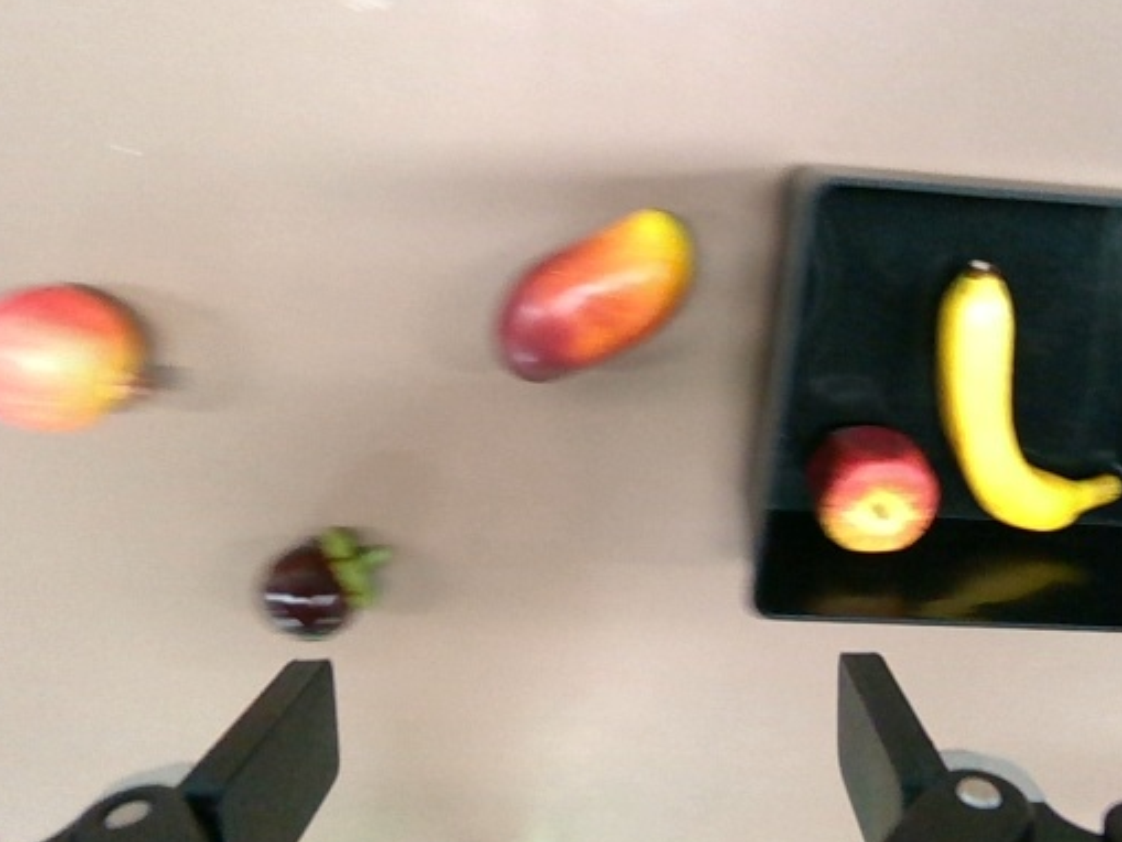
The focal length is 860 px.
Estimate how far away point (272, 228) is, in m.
0.48
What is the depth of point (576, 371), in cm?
46.4
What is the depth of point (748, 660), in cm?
59.9
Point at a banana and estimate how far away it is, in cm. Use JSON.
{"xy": [1032, 499], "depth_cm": 51.2}
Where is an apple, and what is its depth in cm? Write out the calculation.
Location: (871, 477)
Opposite edges: (858, 426), (891, 549)
Size in the image = sqrt((891 - 858)^2 + (549 - 426)^2) = 127 px
True size: about 7.3 cm
Depth = focal length * true size / size in the image = 860 * 7.3 / 127 = 49.4 cm
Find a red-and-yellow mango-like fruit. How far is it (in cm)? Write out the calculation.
Location: (602, 294)
Opposite edges: (500, 347), (692, 248)
Size in the image = sqrt((692 - 500)^2 + (347 - 248)^2) = 216 px
True size: about 11.5 cm
Depth = focal length * true size / size in the image = 860 * 11.5 / 216 = 45.8 cm
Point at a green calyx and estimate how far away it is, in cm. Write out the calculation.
Location: (353, 563)
Opposite edges: (341, 527), (375, 591)
Size in the image = sqrt((375 - 341)^2 + (591 - 527)^2) = 72 px
True size: about 4.7 cm
Depth = focal length * true size / size in the image = 860 * 4.7 / 72 = 56.1 cm
